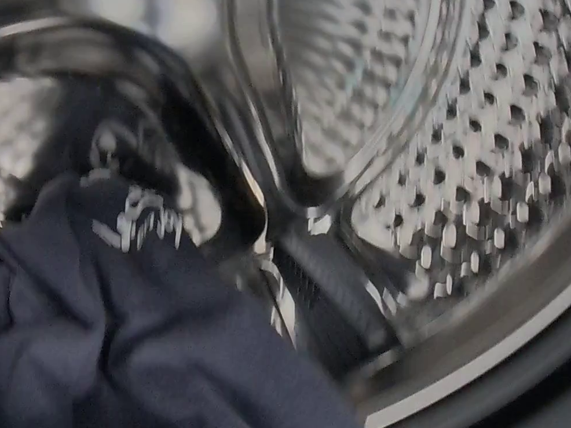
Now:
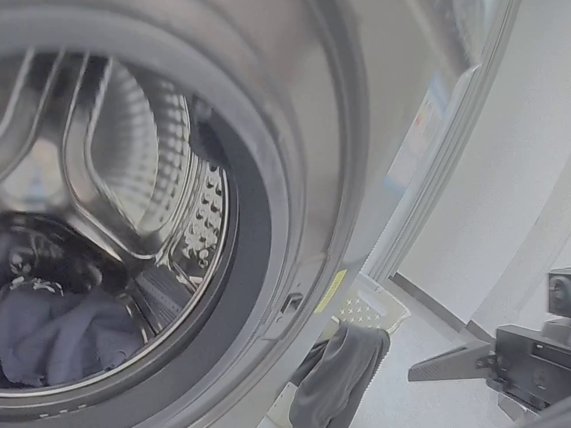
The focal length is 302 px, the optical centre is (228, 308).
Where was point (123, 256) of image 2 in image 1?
[268, 196]
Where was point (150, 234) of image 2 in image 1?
[323, 170]
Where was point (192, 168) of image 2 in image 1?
[428, 82]
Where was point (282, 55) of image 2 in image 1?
out of view
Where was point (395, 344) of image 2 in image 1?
hidden
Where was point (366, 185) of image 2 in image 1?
out of view
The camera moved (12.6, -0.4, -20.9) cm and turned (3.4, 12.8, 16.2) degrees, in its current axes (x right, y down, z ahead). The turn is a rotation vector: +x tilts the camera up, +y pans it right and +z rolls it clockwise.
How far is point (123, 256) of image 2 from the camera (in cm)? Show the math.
In image 1: (268, 196)
Lens distortion: too large to triangulate
Estimated depth: about 49.3 cm
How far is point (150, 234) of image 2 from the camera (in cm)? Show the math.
In image 1: (323, 170)
Lens distortion: too large to triangulate
Estimated depth: about 50.7 cm
